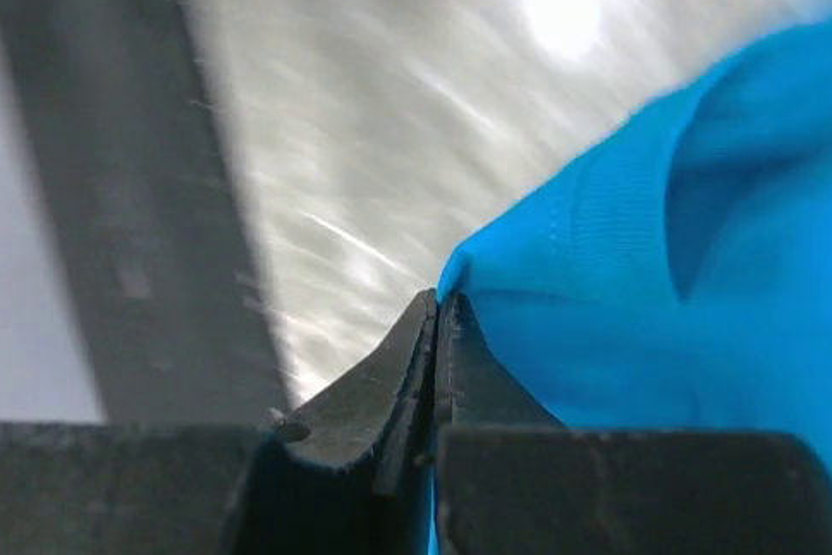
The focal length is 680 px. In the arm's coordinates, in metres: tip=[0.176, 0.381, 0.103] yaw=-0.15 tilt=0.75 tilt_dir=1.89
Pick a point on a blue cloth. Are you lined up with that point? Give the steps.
Blue cloth: at (770, 256)
Going straight down, the gripper lands at: (553, 224)
Gap right in the image ≈ 0.068 m
Gap up in the image ≈ 0.000 m
Image right, in the arm's axes = (cos(yaw), sin(yaw)) = (cos(-0.15), sin(-0.15)) = (0.989, -0.149)
Image up, in the arm's axes = (-sin(yaw), cos(yaw)) = (0.149, 0.989)
Move = gap right × image right + gap up × image up = 0.068 × (0.989, -0.149) + 0.000 × (0.149, 0.989) = (0.067, -0.010) m
New position = tip + move = (0.176, 0.381) + (0.067, -0.010) = (0.243, 0.371) m
Distance to move = √(0.067² + (-0.010)²) = 0.068 m
Lined up (within 0.02 m)? 0.068 ≥ 0.02, so no
